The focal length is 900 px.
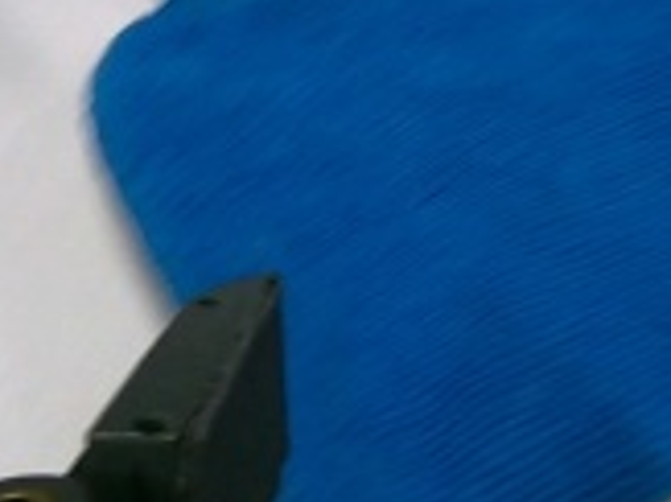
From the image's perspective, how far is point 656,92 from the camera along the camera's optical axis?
0.587 feet

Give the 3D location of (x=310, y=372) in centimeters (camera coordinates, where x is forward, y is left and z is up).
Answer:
(15.9, 0.4, -2.2)

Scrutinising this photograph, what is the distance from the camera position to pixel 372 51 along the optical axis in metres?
0.20

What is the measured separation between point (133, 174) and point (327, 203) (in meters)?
0.04

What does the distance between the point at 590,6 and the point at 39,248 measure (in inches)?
5.28

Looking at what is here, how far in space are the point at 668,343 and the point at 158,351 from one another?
0.317 feet

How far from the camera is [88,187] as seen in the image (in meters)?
0.21

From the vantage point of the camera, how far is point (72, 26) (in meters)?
0.25

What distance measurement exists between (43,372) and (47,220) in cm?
4.0

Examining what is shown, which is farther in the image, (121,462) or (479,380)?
(479,380)

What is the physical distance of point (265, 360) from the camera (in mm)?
93

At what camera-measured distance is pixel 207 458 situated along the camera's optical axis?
0.07m

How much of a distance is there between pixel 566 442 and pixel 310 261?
60 mm

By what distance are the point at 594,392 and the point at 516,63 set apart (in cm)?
8.0

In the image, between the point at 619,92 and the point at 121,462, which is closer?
the point at 121,462

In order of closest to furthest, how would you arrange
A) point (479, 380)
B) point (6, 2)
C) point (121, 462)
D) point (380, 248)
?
point (121, 462) → point (479, 380) → point (380, 248) → point (6, 2)

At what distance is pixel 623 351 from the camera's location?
0.15 meters

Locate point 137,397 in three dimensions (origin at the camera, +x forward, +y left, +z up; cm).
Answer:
(7.7, 1.6, -1.2)

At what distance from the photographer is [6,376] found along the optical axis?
0.19 m

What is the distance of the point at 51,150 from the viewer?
0.22m

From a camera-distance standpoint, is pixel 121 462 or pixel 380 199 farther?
pixel 380 199

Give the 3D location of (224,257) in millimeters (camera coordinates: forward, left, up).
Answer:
(179, 21, -1)

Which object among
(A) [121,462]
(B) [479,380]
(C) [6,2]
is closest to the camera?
(A) [121,462]
